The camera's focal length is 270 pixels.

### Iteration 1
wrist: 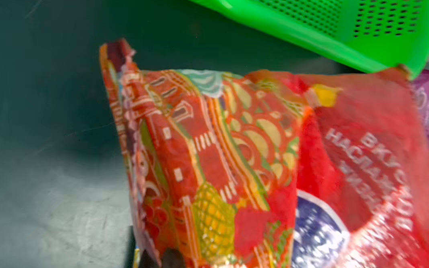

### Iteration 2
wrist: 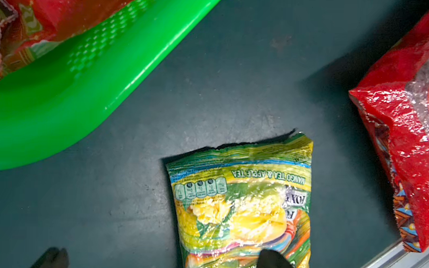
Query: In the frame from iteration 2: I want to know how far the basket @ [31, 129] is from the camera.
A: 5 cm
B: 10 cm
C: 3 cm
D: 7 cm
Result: B

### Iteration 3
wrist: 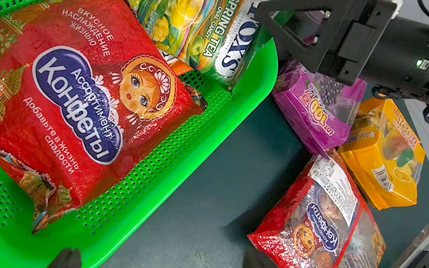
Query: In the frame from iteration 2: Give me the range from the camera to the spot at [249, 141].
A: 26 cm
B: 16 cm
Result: A
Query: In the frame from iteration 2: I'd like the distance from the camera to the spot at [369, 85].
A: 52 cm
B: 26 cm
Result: B
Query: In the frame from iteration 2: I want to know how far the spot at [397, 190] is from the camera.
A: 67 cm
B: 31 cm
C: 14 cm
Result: B
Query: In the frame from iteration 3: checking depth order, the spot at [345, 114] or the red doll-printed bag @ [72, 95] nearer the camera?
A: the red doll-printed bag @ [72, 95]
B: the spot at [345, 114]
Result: A
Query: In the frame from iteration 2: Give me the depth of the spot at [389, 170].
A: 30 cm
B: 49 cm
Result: A
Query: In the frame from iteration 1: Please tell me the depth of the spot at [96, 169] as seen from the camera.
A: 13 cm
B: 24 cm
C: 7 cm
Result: B
